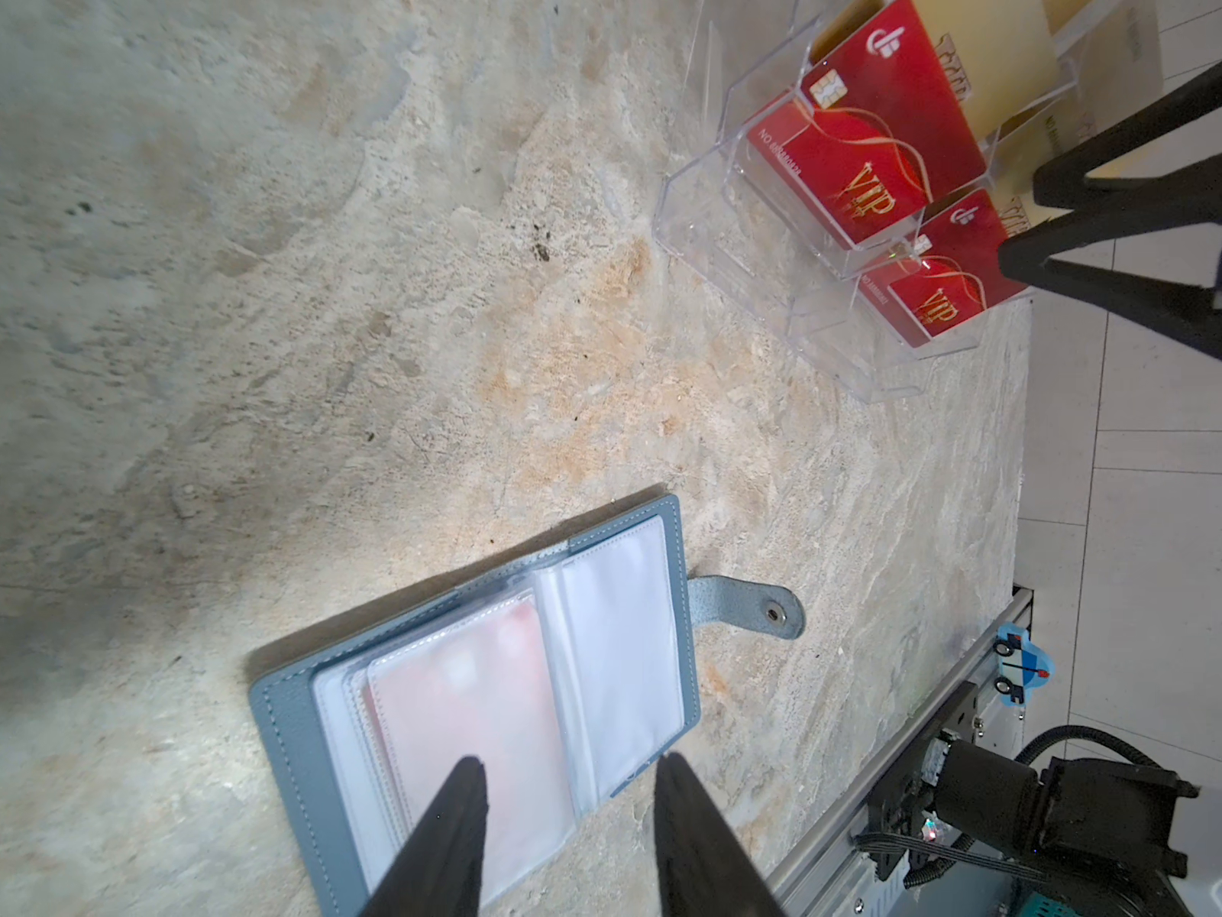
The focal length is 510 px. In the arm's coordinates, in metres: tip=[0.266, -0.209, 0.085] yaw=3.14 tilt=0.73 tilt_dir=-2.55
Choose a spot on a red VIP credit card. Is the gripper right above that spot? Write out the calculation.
Red VIP credit card: pixel (872, 141)
Where the gripper would land: (421, 661)
Gap right in the image: about 0.158 m
Gap up in the image: about 0.162 m
Image right, in the arm's axes = (cos(yaw), sin(yaw)) = (cos(3.14), sin(3.14)) = (-1.000, 0.002)
Image up, in the arm's axes = (-sin(yaw), cos(yaw)) = (-0.002, -1.000)
Move = gap right * image right + gap up * image up = 0.158 * (-1.000, 0.002) + 0.162 * (-0.002, -1.000) = (-0.158, -0.162) m
New position = tip + move = (0.266, -0.209) + (-0.158, -0.162) = (0.108, -0.371) m
Length of the move = sqrt((-0.158)^2 + (-0.162)^2) = 0.226 m
Lined up (within 0.02 m)? 0.226 >= 0.02, so no
